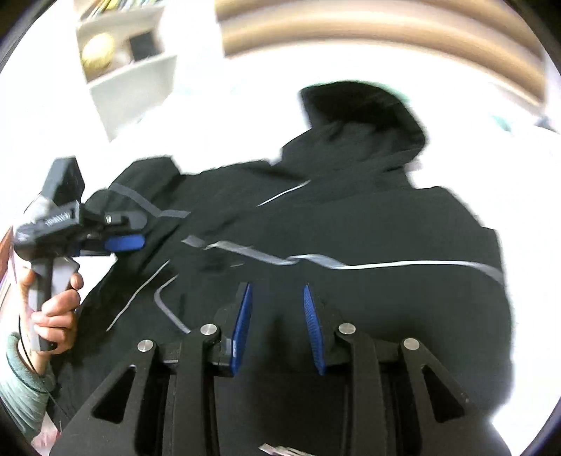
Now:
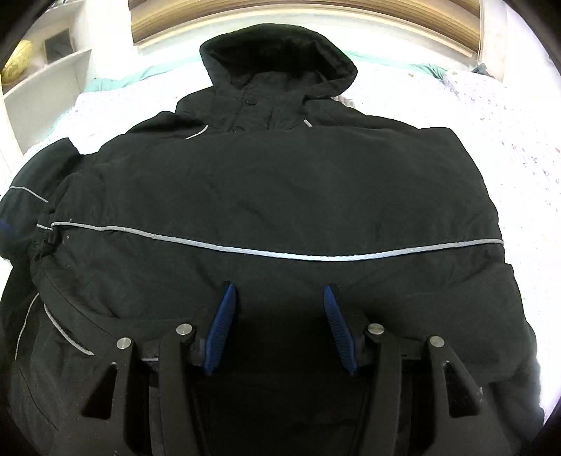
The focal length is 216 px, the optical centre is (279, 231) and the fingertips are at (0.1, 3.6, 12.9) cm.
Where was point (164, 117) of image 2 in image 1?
[264, 165]
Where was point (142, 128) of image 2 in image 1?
[243, 167]
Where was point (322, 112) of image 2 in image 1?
[395, 178]
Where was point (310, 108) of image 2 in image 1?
[385, 174]
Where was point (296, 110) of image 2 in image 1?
[374, 174]
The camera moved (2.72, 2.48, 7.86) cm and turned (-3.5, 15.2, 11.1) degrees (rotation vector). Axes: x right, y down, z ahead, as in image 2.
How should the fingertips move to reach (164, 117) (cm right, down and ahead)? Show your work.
Match in image 1: (264, 165)
Lens distortion: too large to triangulate
Depth by eye ≈ 20.8 cm
Right of the camera ≈ -13.9 cm
Down from the camera ≈ -13.8 cm
Offset = (right, down, depth) − fingertips = (-13.9, -13.8, 20.8) − (0.1, 3.6, 12.9) = (-14.0, -17.4, 7.9) cm
If I closed now, would that point be between the fingertips? no
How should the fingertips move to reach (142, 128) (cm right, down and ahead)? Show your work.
Match in image 1: (243, 167)
Lens distortion: too large to triangulate
Depth by eye ≈ 20.9 cm
Right of the camera ≈ -17.3 cm
Down from the camera ≈ -13.0 cm
Offset = (right, down, depth) − fingertips = (-17.3, -13.0, 20.9) − (0.1, 3.6, 12.9) = (-17.4, -16.6, 8.0) cm
If I closed now, would that point be between the fingertips? no
